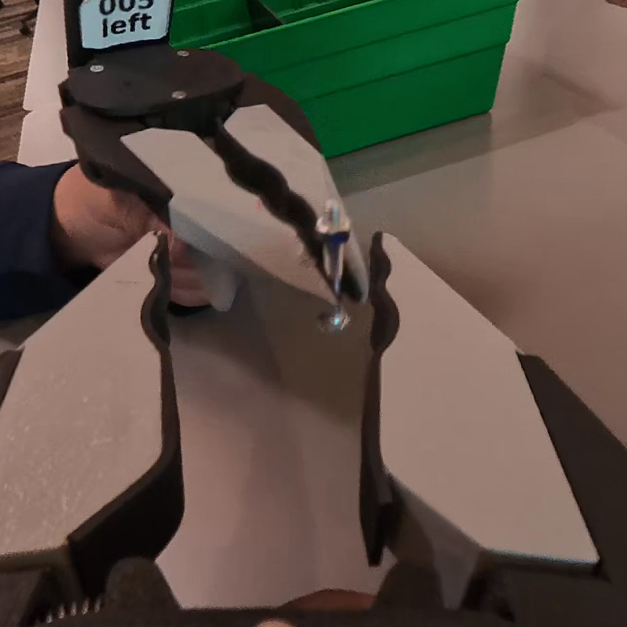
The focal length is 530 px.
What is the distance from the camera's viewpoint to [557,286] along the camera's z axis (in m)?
0.274

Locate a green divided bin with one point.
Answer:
(359,49)

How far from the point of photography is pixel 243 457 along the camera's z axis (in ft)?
0.745

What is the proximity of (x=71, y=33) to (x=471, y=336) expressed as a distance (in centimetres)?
21.3

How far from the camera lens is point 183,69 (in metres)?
0.221

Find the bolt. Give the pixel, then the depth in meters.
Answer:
[333, 263], 0.159 meters

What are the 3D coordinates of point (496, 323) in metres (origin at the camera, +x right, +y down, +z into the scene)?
(0.086, 0.003, 0.262)

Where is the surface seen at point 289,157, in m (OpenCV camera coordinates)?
(-0.009, -0.058, 0.191)

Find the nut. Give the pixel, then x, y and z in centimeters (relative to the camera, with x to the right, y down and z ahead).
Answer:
(330, 218), at (0.4, -2.8, 15.2)

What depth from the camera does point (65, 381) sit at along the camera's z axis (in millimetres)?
84

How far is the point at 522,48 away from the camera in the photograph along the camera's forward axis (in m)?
0.479

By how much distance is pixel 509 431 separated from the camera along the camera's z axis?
0.266ft

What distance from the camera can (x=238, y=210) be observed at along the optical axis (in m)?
0.167

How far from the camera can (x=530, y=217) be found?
0.315 m
